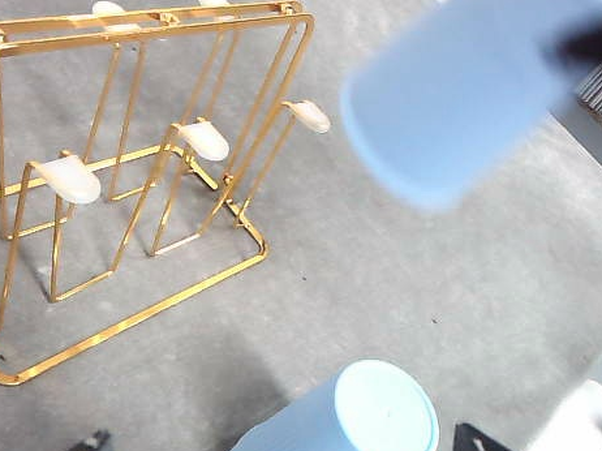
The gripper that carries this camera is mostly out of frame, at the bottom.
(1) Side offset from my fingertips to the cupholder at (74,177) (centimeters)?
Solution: That's 9.0 cm left.
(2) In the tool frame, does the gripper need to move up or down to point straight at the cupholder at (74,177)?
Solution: It's up.
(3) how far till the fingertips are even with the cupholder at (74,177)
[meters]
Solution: Still 0.148 m.
